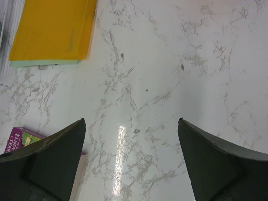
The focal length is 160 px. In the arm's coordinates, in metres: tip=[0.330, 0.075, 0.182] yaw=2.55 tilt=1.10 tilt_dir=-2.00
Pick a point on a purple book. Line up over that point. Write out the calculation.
Purple book: at (19, 138)
Where the gripper would land: (158, 129)
Error right in the picture ~ -0.313 m
Error up in the picture ~ -0.018 m
Picture right, in the arm's axes = (cos(yaw), sin(yaw)) = (cos(2.55), sin(2.55)) = (-0.830, 0.558)
Picture up, in the arm's axes = (-sin(yaw), cos(yaw)) = (-0.558, -0.830)
Move = error right * picture right + error up * picture up = -0.313 * (-0.830, 0.558) + (-0.018) * (-0.558, -0.830) = (0.270, -0.160) m
Goal = tip + move = (0.330, 0.075) + (0.270, -0.160) = (0.600, -0.085) m
Length of the move = sqrt(0.270**2 + (-0.160)**2) = 0.314 m
Lined up before the move (within 0.02 m)? 0.314 >= 0.02, so no
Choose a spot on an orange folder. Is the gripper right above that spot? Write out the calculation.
Orange folder: at (52, 29)
Where the gripper would land: (158, 129)
Error right in the picture ~ -0.245 m
Error up in the picture ~ 0.243 m
Picture right, in the arm's axes = (cos(yaw), sin(yaw)) = (cos(2.55), sin(2.55)) = (-0.830, 0.558)
Picture up, in the arm's axes = (-sin(yaw), cos(yaw)) = (-0.558, -0.830)
Move = error right * picture right + error up * picture up = -0.245 * (-0.830, 0.558) + 0.243 * (-0.558, -0.830) = (0.068, -0.338) m
Goal = tip + move = (0.330, 0.075) + (0.068, -0.338) = (0.398, -0.263) m
Length of the move = sqrt(0.068**2 + (-0.338)**2) = 0.345 m
Lined up (within 0.02 m)? 0.345 >= 0.02, so no
